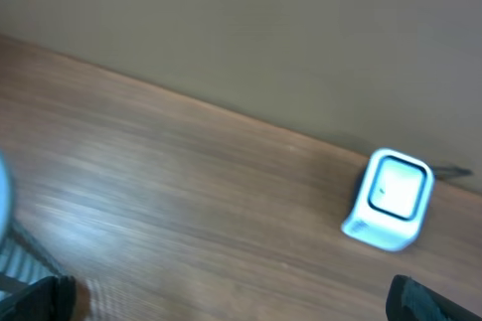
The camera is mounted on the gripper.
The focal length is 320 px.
(1) Planning a pinch grasp on the white barcode scanner at (384, 220): how wide is it?
Solution: 9.6cm.
(2) What size is the white barcode scanner at (384, 220) along its longest edge?
Solution: 13.8cm.
(3) Range to the white barcode scanner at (384, 220)?
Solution: 44.4cm.
